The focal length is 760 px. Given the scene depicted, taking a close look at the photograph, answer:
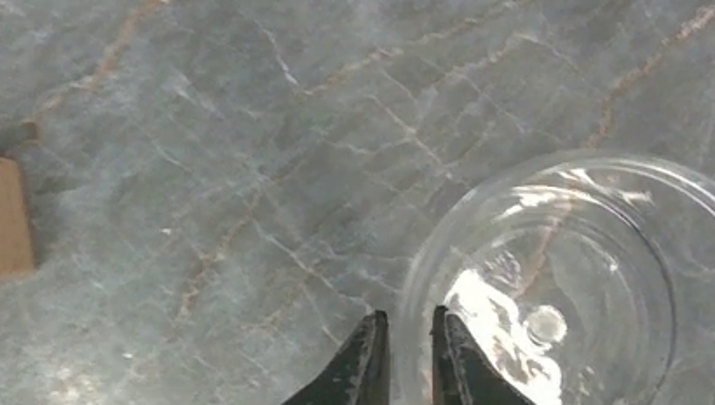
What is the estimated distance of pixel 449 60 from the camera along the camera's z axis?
0.686 feet

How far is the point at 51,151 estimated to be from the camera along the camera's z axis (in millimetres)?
207

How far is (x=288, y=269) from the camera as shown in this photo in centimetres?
20.6

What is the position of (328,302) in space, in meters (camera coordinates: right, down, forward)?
(-0.007, 0.027, 0.205)

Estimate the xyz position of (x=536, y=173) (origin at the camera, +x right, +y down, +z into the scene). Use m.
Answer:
(0.050, -0.008, 0.208)

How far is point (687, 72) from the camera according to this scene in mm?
210

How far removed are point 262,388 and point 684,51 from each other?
5.95 inches

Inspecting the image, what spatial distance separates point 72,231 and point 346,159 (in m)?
0.075

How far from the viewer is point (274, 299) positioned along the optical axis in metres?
0.205

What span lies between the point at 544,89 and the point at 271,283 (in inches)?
3.64

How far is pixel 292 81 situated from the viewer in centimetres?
20.9

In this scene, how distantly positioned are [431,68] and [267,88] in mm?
45

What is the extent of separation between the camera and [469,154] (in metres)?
0.208

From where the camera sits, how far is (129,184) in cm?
20.7

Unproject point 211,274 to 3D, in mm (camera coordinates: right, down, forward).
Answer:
(-39, 20, 206)

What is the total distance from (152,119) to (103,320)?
55 millimetres

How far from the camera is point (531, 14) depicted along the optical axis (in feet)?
0.689

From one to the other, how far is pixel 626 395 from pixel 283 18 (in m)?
0.141
